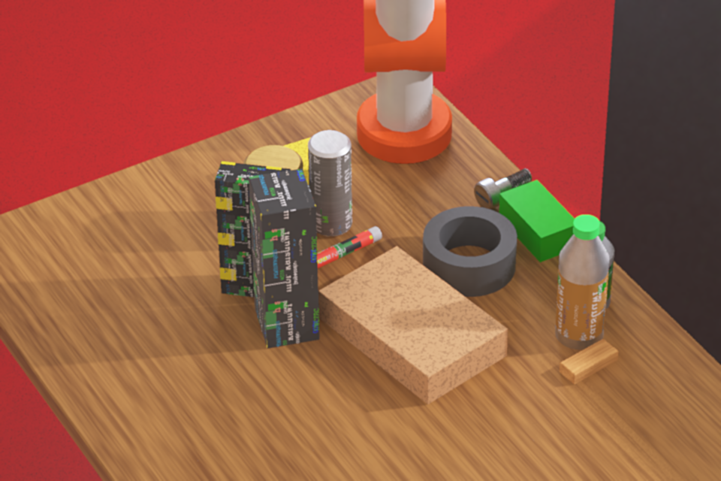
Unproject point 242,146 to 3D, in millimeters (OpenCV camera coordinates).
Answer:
(-154, -123, 3304)

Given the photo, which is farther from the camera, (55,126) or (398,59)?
(55,126)

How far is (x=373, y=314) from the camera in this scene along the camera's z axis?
2.988 meters

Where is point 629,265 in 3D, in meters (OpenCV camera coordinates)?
(0.409, 0.038, 3.833)

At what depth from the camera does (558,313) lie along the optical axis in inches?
117.80

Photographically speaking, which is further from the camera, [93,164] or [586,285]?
[93,164]

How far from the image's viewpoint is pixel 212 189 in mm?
3237

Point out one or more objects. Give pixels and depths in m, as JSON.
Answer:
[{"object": "marker", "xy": [348, 246], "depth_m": 3.127}, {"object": "box", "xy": [412, 324], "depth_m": 2.974}]

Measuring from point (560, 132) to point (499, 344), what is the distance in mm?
1455

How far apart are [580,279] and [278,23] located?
5.923ft

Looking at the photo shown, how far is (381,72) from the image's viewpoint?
10.581 ft

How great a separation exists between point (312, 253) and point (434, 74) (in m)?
1.624

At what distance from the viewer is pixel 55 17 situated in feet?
15.271

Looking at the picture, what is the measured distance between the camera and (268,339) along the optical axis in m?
3.000

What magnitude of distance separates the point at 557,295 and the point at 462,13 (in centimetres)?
174.1

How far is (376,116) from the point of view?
3293mm

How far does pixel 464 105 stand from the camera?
4.443m

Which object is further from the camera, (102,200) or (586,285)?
(102,200)
